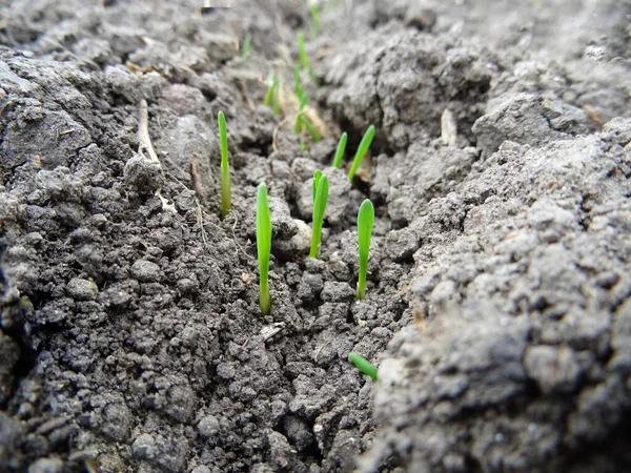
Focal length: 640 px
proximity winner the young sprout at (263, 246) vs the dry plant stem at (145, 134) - the young sprout
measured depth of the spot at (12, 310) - 14.3cm
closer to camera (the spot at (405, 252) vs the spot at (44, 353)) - the spot at (44, 353)
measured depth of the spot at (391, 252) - 18.8cm
